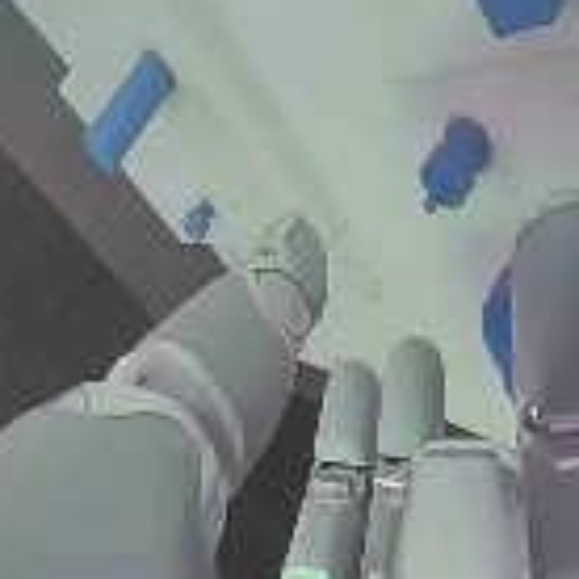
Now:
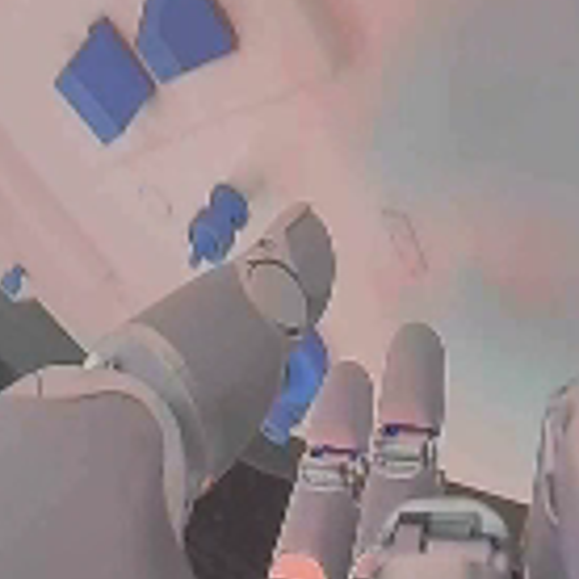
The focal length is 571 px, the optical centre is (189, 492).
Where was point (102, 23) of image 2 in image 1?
out of view
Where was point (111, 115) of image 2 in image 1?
out of view
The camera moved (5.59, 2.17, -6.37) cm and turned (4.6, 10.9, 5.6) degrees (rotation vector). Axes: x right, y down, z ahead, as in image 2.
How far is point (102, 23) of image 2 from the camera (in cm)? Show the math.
Same point in image 1: out of view, so can't triangulate
Depth by eye ≈ 13.7 cm
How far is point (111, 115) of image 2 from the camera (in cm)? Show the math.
Same point in image 1: out of view, so can't triangulate
Depth by eye ≈ 14.3 cm
